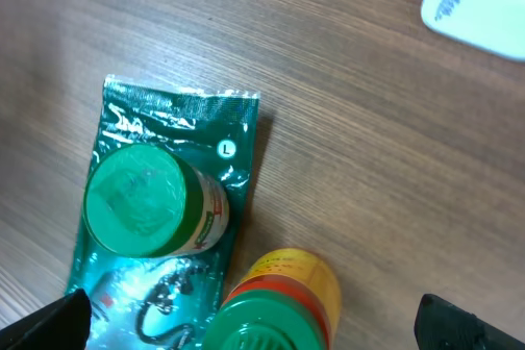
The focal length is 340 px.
Please estimate the fingertips' distance from the bottle near 155,203. No need to be exact.
11cm.
The packet near 155,296 is on the left or the right of the end effector?
Left.
how far away is the packet near 155,296 from the camera in this shot
No need to be exact.
26cm.
